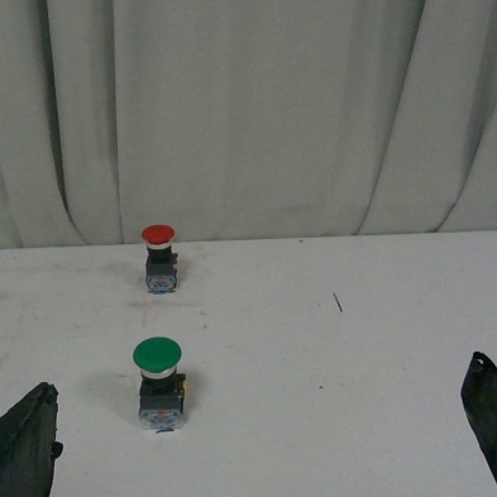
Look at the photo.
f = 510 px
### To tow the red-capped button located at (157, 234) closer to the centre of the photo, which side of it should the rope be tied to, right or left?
Right.

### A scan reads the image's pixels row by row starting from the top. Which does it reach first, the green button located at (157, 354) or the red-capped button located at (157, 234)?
The red-capped button.

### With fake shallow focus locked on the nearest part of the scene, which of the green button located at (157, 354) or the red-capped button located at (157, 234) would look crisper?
The green button.

